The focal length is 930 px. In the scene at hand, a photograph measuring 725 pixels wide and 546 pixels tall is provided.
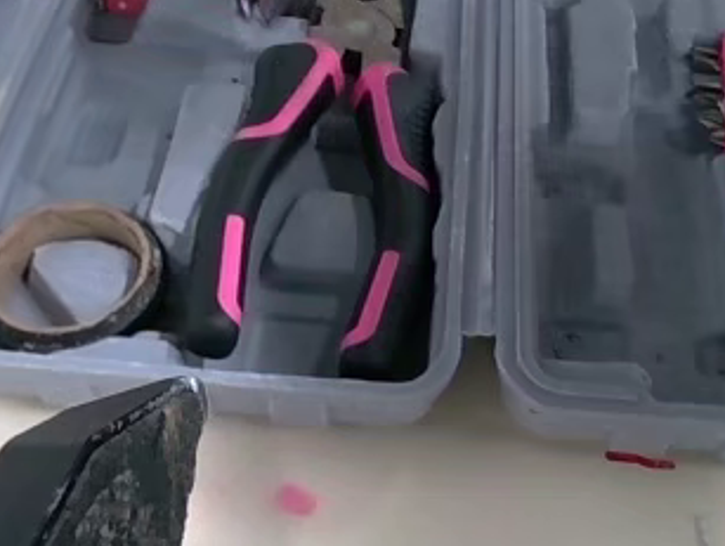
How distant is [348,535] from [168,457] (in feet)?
0.37

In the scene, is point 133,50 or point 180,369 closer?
point 180,369

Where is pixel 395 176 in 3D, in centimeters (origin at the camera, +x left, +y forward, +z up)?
(-0.9, 23.9, 2.4)

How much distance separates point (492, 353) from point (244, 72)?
115 mm

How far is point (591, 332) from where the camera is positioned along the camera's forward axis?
0.22 meters

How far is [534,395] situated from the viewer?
0.20 metres

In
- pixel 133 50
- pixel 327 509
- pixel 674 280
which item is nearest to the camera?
pixel 327 509

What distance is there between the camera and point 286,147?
0.809 feet

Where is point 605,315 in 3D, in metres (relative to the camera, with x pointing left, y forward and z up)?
(-0.061, 0.226, -0.011)

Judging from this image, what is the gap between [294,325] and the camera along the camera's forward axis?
22.2 cm

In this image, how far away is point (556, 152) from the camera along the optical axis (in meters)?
0.26

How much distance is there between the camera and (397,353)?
21.2 centimetres

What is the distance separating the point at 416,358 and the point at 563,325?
3.8 centimetres

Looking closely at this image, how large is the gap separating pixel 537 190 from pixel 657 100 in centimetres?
5.4

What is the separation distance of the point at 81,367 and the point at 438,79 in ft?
0.43

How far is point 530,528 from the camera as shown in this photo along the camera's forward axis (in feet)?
0.65

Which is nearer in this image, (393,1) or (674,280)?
(674,280)

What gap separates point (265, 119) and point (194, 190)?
2.7 cm

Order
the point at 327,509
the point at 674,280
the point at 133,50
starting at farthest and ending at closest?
the point at 133,50, the point at 674,280, the point at 327,509

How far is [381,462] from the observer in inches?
8.11

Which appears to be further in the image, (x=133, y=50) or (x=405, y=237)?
(x=133, y=50)

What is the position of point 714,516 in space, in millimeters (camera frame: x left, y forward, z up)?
(-80, 202, -56)

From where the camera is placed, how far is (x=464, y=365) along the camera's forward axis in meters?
0.22
